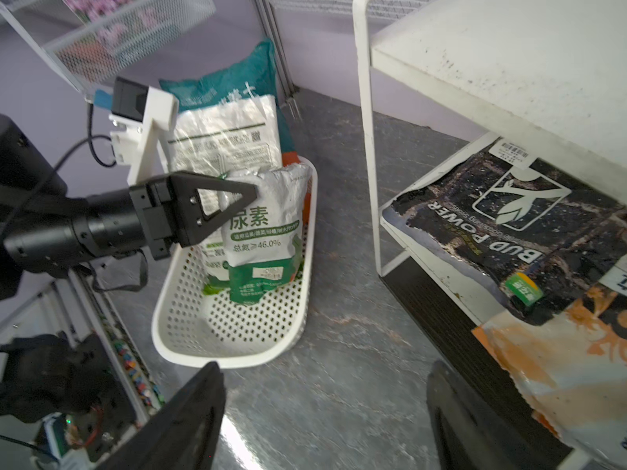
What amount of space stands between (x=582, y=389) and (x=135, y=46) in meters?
0.64

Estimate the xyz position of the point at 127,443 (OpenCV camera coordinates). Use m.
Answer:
(-0.044, 0.046, 0.065)

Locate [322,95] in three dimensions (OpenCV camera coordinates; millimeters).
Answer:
(28, -373, 745)

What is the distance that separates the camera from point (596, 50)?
0.11 metres

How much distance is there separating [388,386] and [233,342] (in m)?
0.25

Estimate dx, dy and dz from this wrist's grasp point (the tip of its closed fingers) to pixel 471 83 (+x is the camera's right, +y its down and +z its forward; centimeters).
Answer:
(7.0, -11.4, 2.3)

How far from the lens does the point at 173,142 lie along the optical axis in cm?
40.9

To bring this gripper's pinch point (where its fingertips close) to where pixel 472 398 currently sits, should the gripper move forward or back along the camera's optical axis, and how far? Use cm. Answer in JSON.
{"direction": "back", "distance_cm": 2.5}

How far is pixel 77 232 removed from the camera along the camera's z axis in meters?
0.23

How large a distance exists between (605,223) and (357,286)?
30.7cm

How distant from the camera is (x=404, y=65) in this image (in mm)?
141

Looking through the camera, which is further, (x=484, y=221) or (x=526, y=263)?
(x=484, y=221)

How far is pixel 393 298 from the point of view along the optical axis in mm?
421

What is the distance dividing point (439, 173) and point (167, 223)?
29.1 cm

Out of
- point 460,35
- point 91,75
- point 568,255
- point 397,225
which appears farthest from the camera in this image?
point 91,75

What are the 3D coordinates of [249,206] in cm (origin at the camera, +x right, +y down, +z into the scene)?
(-7.1, -3.1, 30.0)

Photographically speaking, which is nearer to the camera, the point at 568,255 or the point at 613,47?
the point at 613,47

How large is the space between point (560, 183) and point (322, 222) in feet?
1.20

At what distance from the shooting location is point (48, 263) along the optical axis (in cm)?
23.1

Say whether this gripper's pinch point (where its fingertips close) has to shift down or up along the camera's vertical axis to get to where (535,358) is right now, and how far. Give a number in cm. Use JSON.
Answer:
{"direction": "down", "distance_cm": 2.9}

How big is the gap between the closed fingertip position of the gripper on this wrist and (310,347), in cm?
34.1

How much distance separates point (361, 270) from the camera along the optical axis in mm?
459

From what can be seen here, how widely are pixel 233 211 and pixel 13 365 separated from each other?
0.35 metres

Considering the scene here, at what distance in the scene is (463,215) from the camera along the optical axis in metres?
0.25

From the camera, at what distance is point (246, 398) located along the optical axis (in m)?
0.40

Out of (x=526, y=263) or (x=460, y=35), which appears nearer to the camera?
(x=460, y=35)

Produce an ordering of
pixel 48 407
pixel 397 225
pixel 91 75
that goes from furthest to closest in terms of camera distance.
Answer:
pixel 91 75, pixel 48 407, pixel 397 225
